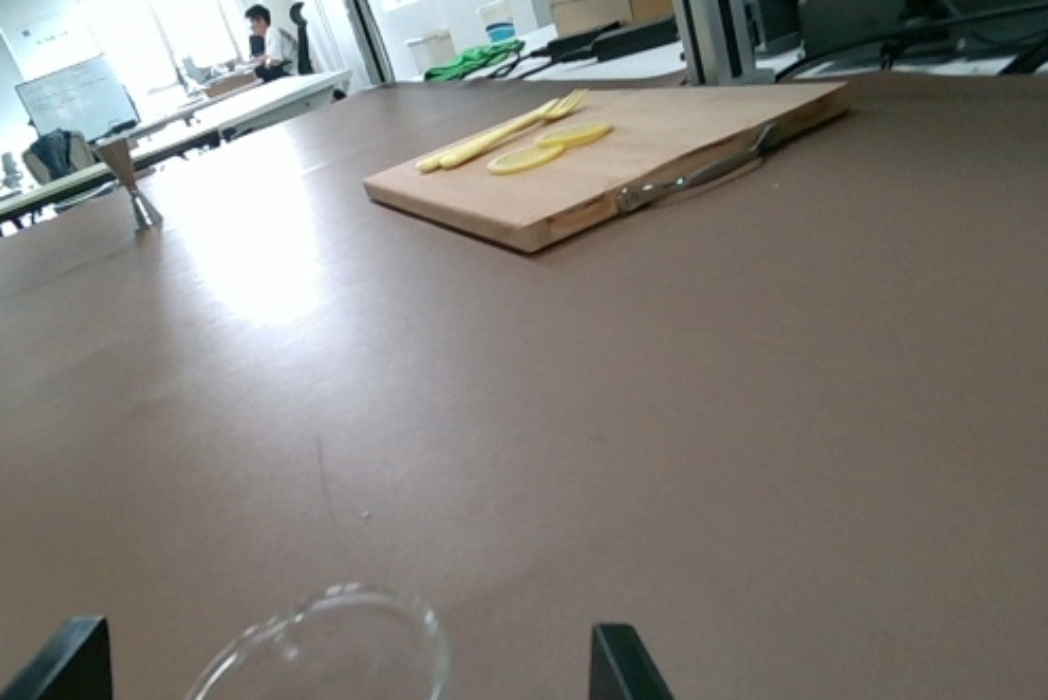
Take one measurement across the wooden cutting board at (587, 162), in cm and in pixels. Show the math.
Physical span ≈ 26.9 cm
Opposite edges: (428, 219), (806, 85)
Apparent span = sqrt((806 - 428)^2 + (219 - 85)^2) = 401 px
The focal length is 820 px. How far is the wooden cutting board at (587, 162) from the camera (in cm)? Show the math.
Depth = focal length * physical span / apparent span = 820 * 26.9 / 401 = 55.0 cm
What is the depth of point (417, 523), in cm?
27.1
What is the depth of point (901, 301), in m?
0.29
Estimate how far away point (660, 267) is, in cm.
39.3
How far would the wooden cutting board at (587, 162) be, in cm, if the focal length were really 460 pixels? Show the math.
Depth = focal length * physical span / apparent span = 460 * 26.9 / 401 = 30.9 cm
